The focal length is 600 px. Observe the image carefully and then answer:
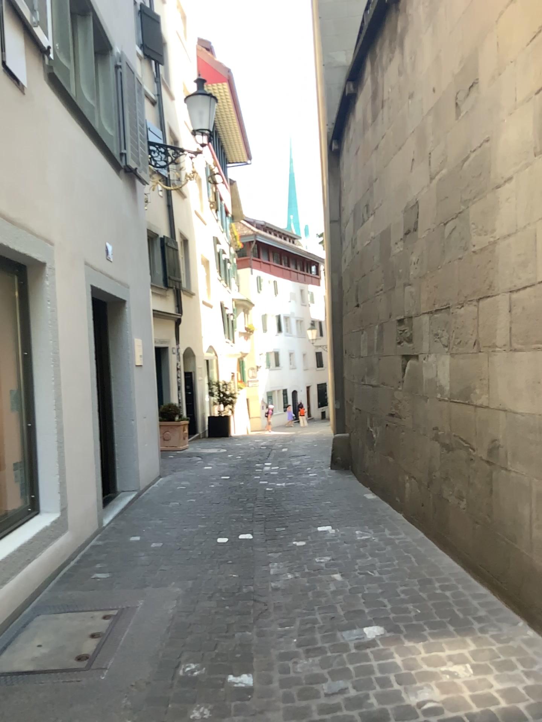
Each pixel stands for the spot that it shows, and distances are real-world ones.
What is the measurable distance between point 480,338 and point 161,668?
2302 mm

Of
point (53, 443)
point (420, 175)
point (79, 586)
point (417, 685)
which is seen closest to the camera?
point (417, 685)

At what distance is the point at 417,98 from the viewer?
175 inches

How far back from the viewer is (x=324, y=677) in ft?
8.26

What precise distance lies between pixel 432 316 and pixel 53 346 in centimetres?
262

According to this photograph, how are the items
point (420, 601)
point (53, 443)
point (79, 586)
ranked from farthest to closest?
1. point (53, 443)
2. point (79, 586)
3. point (420, 601)

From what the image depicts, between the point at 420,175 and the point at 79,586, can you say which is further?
the point at 420,175

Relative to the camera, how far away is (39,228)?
3.87 metres

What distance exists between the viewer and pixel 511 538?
294cm

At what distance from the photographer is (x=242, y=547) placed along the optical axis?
443 centimetres

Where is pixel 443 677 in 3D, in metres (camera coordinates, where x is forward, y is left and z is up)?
(2.42, -0.69, -1.28)

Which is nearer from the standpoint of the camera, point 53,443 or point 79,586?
point 79,586

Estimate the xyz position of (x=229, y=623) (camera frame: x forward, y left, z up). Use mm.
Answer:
(3119, 225, -1373)

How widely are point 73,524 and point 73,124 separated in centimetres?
319

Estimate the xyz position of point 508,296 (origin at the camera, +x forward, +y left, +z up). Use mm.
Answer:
(2939, -1154, 307)

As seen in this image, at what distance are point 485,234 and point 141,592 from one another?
9.25 feet

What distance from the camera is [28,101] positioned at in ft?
12.7

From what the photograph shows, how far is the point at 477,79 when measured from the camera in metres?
3.32

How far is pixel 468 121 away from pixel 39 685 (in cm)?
358

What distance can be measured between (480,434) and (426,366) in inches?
42.2

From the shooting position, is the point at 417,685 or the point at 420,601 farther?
the point at 420,601

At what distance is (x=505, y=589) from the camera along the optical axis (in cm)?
304

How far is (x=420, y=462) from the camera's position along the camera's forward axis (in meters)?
4.45
